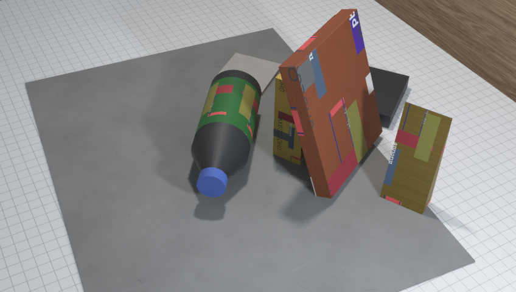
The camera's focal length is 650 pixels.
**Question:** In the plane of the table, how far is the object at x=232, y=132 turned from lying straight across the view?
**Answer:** 83 degrees

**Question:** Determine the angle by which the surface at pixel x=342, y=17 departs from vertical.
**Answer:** 71 degrees

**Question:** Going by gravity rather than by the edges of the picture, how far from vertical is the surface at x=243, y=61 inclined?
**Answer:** 90 degrees

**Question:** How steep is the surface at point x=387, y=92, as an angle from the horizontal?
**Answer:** 0 degrees

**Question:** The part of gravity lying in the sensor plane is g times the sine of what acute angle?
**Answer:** 49 degrees

